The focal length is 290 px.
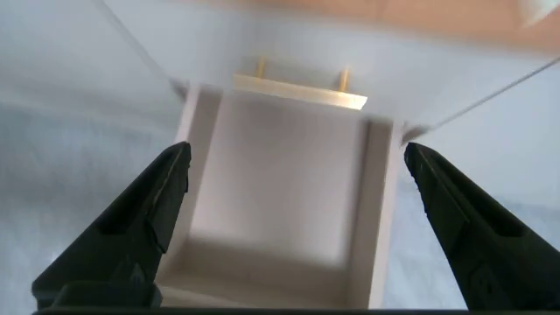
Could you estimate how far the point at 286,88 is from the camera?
0.358m

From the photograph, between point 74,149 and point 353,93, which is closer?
point 353,93

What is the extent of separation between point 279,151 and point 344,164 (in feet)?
0.454

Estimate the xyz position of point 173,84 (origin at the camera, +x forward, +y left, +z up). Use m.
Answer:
(0.443, 0.162, 0.112)

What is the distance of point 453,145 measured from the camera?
534mm

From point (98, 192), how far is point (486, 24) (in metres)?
1.102

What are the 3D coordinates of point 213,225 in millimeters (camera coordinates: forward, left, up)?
(581, 131, -139)

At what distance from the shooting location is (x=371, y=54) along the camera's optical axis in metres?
0.297

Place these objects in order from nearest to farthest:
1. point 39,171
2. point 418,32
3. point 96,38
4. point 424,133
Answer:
point 418,32, point 96,38, point 424,133, point 39,171

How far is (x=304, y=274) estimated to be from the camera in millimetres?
569

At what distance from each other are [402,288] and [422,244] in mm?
159

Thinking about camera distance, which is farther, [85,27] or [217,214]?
[217,214]

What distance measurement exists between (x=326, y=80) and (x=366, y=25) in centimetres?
13.1

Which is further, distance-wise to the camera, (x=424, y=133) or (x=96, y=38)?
(x=424, y=133)

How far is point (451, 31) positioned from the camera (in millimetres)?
230

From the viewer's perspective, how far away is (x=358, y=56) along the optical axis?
30.2cm

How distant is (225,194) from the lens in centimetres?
59.3

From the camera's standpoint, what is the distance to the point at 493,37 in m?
0.231

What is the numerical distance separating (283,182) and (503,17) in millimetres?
441

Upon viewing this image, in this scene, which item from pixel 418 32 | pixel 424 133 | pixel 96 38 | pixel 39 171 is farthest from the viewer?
pixel 39 171

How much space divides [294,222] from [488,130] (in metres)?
0.375

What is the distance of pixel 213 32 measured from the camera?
0.293m

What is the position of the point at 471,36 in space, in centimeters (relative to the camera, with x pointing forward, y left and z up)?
(23.1, -15.7, 9.8)
